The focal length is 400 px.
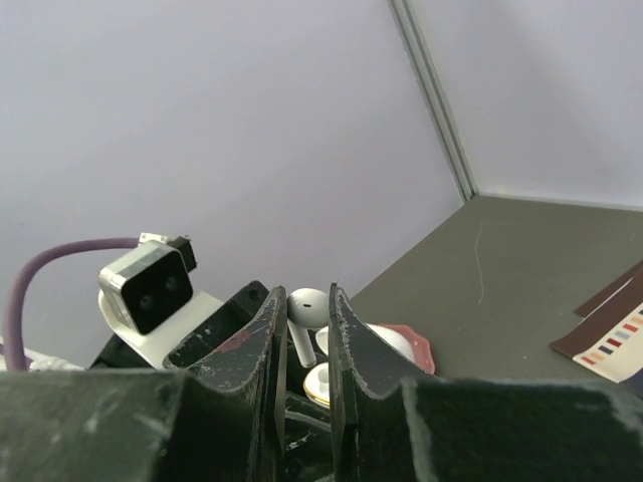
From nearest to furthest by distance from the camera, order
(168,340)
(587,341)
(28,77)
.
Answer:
(168,340) < (587,341) < (28,77)

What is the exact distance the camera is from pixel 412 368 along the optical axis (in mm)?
79

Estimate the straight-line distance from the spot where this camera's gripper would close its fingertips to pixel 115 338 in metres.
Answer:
0.189

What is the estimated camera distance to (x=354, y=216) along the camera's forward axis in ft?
2.649

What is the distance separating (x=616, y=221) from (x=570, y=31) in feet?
0.966

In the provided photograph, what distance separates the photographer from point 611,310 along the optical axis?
0.483 m

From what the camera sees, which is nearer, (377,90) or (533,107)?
(533,107)

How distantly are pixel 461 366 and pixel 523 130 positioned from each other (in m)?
0.462

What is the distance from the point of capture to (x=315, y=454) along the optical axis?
0.638 feet

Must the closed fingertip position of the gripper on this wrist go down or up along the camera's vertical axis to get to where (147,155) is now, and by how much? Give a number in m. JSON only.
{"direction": "up", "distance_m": 0.160}

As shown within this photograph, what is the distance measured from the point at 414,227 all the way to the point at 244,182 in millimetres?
398

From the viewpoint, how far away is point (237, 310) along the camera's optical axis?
0.238 metres

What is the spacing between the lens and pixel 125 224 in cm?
62.0

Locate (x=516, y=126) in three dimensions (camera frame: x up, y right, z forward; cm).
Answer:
(22.1, 36.6, 73.0)

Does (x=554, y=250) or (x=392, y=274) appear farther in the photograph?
(x=392, y=274)

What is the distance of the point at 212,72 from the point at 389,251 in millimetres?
494

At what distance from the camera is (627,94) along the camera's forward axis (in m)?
0.554

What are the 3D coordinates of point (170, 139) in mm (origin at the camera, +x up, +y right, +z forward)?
(168, -242, 627)

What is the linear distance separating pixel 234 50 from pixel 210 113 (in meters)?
0.112

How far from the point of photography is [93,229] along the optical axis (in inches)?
23.68

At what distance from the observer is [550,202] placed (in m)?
0.734

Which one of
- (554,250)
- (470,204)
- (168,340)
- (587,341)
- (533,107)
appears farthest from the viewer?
(470,204)

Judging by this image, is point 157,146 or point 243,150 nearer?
point 157,146

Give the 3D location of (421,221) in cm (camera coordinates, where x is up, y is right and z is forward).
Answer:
(5.1, 22.6, 88.9)

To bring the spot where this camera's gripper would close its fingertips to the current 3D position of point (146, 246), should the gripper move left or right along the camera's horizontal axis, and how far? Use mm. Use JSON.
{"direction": "left", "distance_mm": 99}

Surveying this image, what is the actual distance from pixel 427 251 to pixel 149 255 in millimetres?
645

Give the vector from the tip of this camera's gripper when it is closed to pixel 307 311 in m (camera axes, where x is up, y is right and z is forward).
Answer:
(-0.005, -0.001, -0.003)
